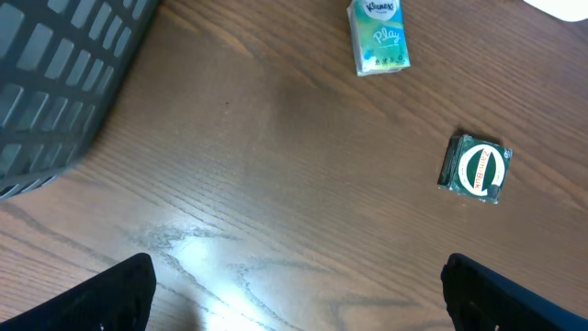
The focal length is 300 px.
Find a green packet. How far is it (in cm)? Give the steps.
Location: (378, 38)
Edge pixels: (352, 39), (404, 31)
Span in pixels = sqrt((404 - 352)^2 + (39 - 31)^2) = 53 px
Physical span ≈ 5.1 cm
Distance = focal length * physical span / span in pixels = 300 * 5.1 / 53 = 28.9 cm
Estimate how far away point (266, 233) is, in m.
0.325
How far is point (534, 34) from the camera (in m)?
0.356
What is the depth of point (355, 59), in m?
0.328
